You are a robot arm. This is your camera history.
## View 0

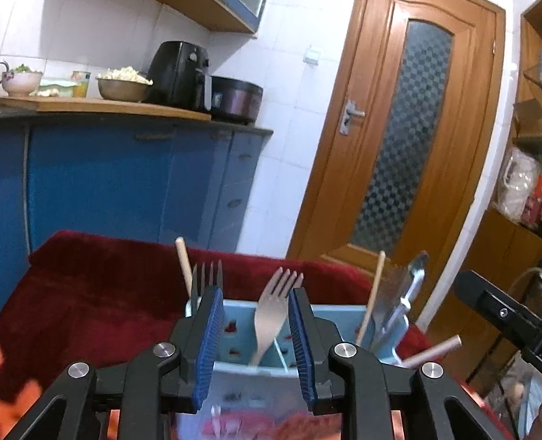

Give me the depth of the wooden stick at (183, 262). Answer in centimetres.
approx. 17.4 centimetres
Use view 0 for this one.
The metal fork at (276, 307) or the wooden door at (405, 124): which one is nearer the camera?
the metal fork
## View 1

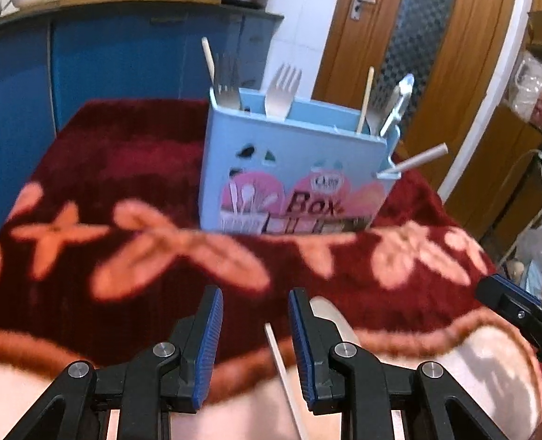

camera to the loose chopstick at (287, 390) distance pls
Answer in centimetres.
approx. 15.9 centimetres
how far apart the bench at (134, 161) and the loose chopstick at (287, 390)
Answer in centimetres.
approx. 28.3 centimetres
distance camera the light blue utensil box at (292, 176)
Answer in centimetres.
approx. 22.8 centimetres
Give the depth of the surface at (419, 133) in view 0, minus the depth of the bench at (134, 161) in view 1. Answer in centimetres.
96.3 centimetres
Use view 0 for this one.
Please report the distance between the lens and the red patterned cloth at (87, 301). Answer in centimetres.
approx. 27.6 centimetres
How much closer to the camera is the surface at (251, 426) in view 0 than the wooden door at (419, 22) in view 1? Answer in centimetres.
86.5 centimetres
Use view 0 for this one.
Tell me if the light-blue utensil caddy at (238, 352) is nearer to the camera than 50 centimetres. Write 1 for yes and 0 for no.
1
